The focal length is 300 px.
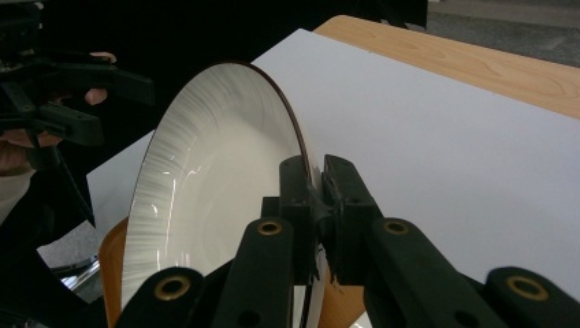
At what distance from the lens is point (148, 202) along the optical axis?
0.231 meters

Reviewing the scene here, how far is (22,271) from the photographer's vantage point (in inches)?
16.81

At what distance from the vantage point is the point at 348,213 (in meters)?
0.075

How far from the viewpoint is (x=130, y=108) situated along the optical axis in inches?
36.49

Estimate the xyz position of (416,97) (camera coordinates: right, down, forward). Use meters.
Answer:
(0.163, -0.084, 0.380)

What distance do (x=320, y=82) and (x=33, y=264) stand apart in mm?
512

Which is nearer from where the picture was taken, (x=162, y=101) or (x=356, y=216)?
(x=356, y=216)

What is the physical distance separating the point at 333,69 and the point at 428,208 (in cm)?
28.2

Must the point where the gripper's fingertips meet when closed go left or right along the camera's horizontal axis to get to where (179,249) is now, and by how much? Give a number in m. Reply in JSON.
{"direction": "left", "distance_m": 0.090}

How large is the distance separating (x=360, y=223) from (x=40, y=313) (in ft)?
1.966

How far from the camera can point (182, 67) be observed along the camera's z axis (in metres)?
0.951

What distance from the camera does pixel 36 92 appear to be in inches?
9.82

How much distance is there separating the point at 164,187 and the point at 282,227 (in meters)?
0.187

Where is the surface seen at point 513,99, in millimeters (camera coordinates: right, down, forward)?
(251, -72, 330)

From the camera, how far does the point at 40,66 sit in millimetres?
250

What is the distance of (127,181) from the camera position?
0.476 meters

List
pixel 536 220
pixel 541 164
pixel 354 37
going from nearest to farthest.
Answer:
pixel 536 220 < pixel 541 164 < pixel 354 37

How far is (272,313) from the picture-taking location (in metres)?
0.048

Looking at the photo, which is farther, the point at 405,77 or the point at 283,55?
the point at 283,55

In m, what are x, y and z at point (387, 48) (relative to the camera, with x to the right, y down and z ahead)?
(0.166, -0.194, 0.500)

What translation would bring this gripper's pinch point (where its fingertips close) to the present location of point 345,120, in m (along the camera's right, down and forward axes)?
(0.066, -0.063, 0.284)

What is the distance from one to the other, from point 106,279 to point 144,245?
0.617 ft

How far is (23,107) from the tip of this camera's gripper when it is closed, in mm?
222

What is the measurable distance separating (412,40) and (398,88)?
0.150m

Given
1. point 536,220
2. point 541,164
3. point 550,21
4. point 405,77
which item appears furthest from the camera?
point 550,21

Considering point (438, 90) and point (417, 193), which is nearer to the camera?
point (417, 193)

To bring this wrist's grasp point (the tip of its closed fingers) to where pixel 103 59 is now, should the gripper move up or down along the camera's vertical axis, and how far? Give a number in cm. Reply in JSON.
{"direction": "up", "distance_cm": 10.7}
